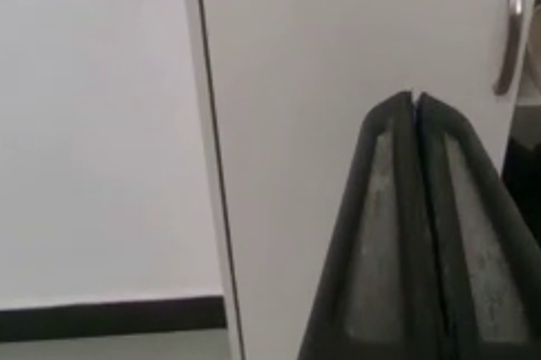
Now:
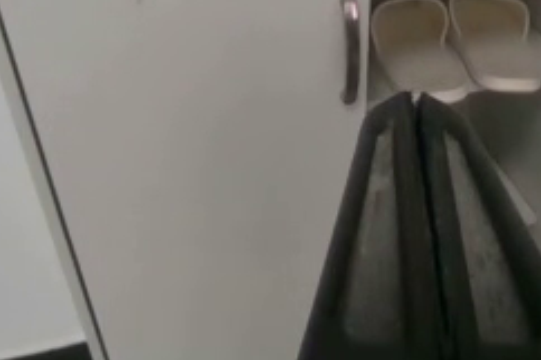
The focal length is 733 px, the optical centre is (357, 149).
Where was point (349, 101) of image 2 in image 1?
[501, 92]
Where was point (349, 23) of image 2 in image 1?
[513, 17]
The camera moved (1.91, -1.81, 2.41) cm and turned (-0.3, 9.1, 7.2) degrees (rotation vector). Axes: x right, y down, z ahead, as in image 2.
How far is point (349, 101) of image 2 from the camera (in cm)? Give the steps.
Same point in image 1: (501, 92)
Lens distortion: small
Without the rotation = (501, 92) rotated by (0.3, -9.1, -7.2) degrees = (375, 79)
Disparity in x = 375 - 349 = 26 px
Pixels from centre = 375 - 357 = 18 px
Depth = (focal length * move right - pixels from centre * move ahead) / disparity = (733 * 1.91 - 18 * 2.41) / 26 = (1400.03 - 43.38) / 26 = 1356.65 / 26 = 52.2 cm
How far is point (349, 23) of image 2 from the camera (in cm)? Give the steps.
Same point in image 1: (513, 17)
Lens distortion: small
Without the rotation = (513, 17) rotated by (0.3, -9.1, -7.2) degrees = (377, 5)
Disparity in x = 377 - 349 = 28 px
Pixels from centre = 377 - 357 = 20 px
Depth = (focal length * move right - pixels from centre * move ahead) / disparity = (733 * 1.91 - 20 * 2.41) / 28 = (1400.03 - 48.2) / 28 = 1351.83 / 28 = 48.3 cm
